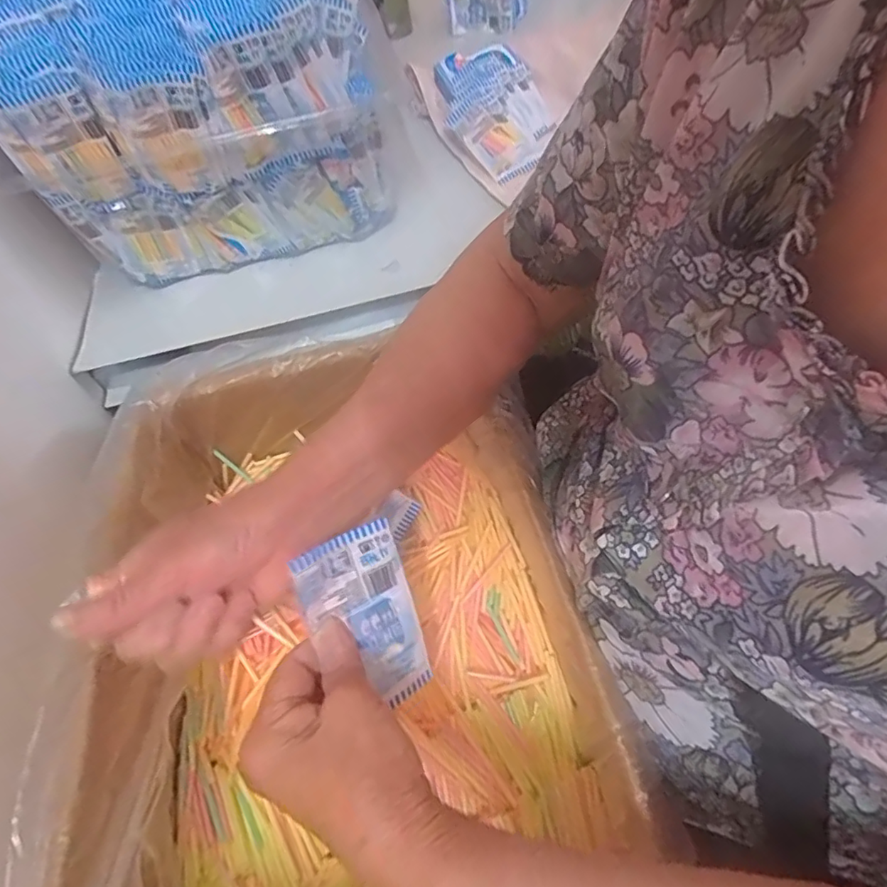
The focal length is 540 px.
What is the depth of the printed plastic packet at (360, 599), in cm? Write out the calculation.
Edges: (333, 537), (396, 705)
Actual span ≈ 10.1 cm
Apparent span = √((396 − 333)² + (705 − 537)²) = 179 px
Distance from the camera = focal length × actual span / apparent span = 540 × 10.1 / 179 = 30.5 cm
